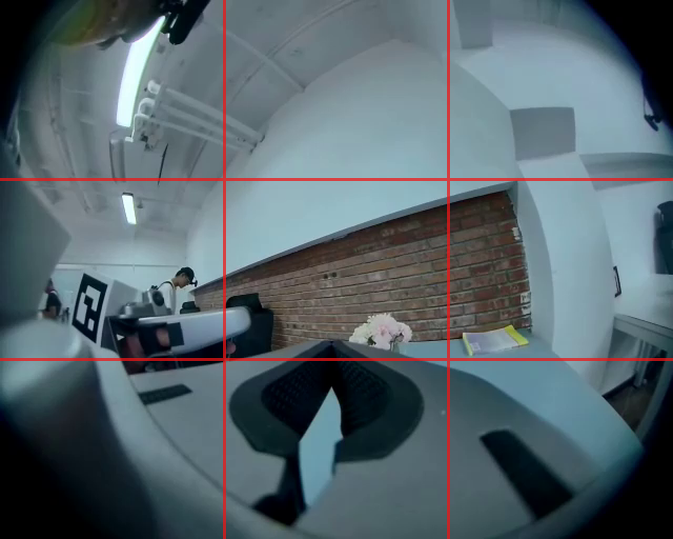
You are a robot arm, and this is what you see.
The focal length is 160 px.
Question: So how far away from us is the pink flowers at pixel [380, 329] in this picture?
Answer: Its depth is about 0.32 meters.

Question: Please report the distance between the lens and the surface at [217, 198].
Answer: It's roughly 2.14 meters from the lens.

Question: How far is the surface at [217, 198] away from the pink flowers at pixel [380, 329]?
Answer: Just about 2.97 meters.

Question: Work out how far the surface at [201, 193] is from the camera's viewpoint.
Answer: About 2.44 meters from the camera.

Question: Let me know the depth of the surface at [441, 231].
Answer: That's 0.71 meters.

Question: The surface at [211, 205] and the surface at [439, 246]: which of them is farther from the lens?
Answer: That would be the surface at [211, 205].

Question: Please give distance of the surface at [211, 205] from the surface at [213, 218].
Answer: Somewhere around 0.37 meters.

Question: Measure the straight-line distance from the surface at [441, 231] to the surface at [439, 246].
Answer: 0.08 meters

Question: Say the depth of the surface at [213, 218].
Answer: Around 2.17 meters.

